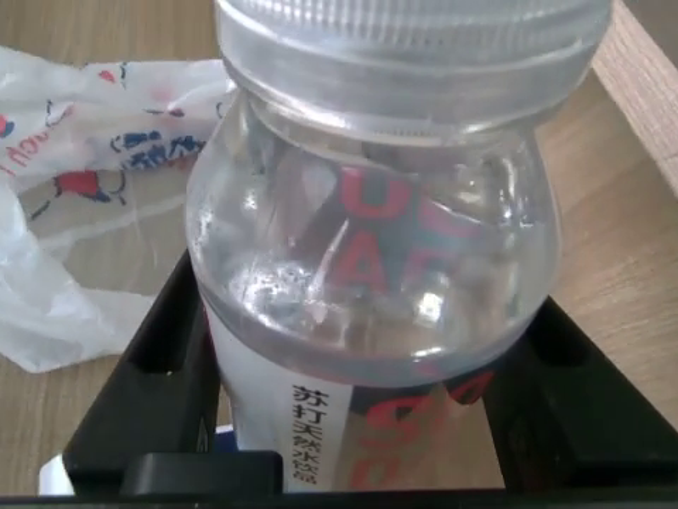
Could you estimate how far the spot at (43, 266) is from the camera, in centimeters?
Along the camera's viewing axis, the spot at (43, 266) is 17.2 cm out.

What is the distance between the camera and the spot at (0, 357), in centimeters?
The spot at (0, 357) has a depth from the camera of 24.4 cm.

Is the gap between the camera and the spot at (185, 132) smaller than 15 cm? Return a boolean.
false

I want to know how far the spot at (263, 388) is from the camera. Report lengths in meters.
In this image, the depth of the spot at (263, 388) is roughly 0.076 m.

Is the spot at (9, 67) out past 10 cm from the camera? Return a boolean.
true

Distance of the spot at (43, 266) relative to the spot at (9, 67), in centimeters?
The segment joining the spot at (9, 67) and the spot at (43, 266) has a length of 13.4 cm.

